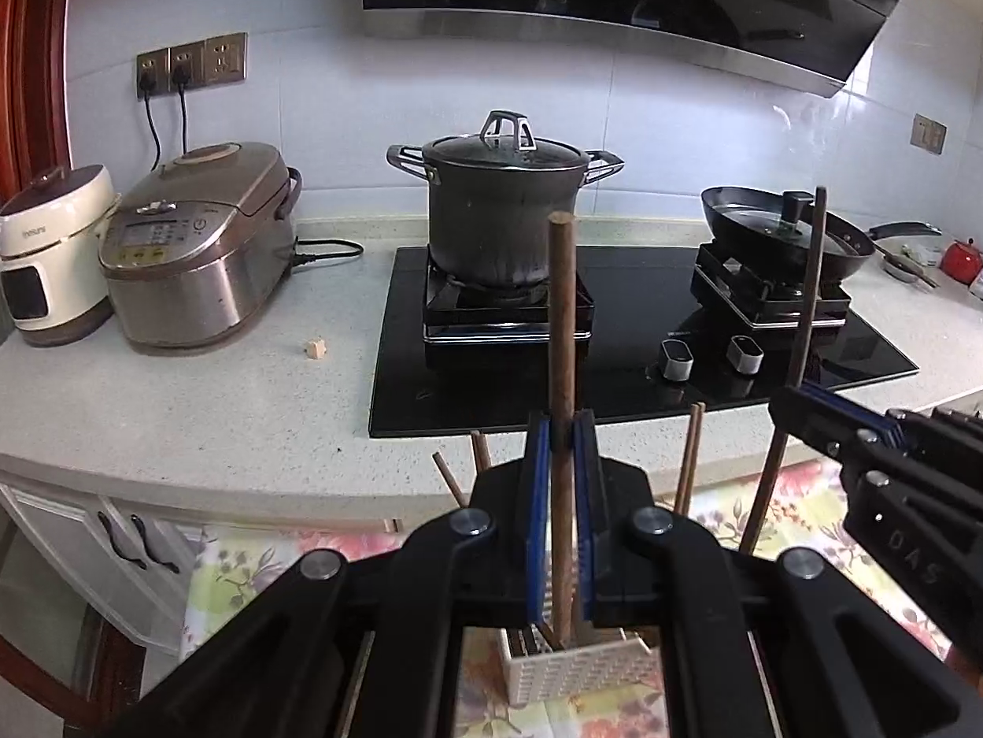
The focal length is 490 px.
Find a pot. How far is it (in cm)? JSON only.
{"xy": [495, 186], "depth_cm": 51.4}
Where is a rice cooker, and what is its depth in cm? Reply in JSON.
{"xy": [198, 242], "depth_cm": 44.0}
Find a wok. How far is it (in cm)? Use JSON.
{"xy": [770, 250], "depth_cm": 64.1}
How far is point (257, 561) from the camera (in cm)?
37.6
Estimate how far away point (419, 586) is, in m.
0.06
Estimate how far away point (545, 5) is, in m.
0.64
